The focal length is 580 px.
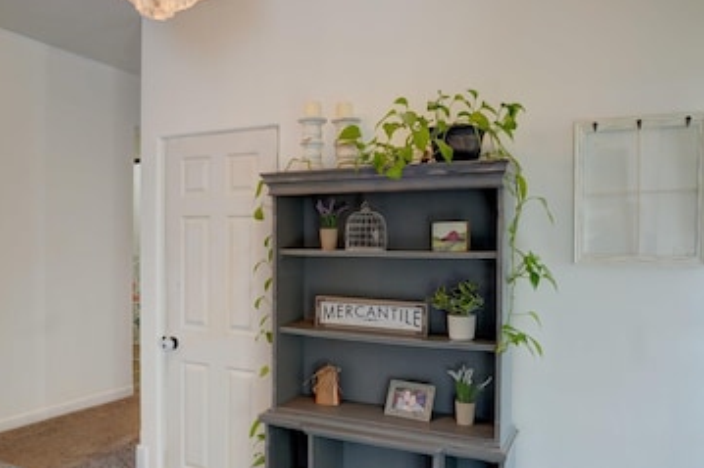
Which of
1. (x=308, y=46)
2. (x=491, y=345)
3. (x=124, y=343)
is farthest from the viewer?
(x=124, y=343)

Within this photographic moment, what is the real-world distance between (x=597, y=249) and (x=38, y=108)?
3483 millimetres

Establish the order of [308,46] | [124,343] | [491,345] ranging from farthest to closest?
1. [124,343]
2. [308,46]
3. [491,345]

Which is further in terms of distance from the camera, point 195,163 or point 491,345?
point 195,163

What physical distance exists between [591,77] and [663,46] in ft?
0.82

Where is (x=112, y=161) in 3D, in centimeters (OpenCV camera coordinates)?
(-186, -56, 428)

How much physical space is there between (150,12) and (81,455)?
244 cm

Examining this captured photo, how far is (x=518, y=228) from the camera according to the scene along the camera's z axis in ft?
8.10

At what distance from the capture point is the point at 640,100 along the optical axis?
2.33 metres

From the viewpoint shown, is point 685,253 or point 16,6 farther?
point 16,6

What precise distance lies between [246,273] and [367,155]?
0.93 meters

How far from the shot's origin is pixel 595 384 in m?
2.36

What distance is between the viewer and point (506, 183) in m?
2.24

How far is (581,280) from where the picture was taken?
238cm

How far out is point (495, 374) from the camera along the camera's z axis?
2308mm

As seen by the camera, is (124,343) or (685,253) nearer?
(685,253)

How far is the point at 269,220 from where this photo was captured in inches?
111

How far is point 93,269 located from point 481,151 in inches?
120

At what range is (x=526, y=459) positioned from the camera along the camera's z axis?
2428mm

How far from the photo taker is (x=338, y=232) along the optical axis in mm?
2632

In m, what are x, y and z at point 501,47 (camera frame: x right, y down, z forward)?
(0.60, -0.76, 2.51)

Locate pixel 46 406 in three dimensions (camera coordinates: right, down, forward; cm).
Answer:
(-211, 119, 369)

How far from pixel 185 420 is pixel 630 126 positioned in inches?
98.4
